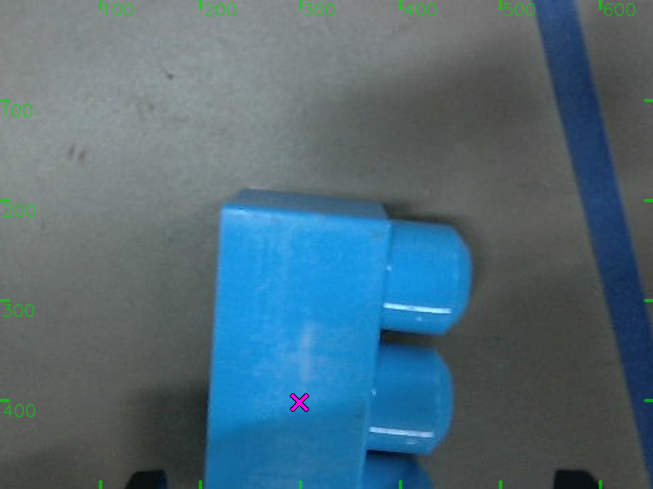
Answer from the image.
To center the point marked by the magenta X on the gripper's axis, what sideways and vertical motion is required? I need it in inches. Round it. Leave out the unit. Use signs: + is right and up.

(-1, 1)

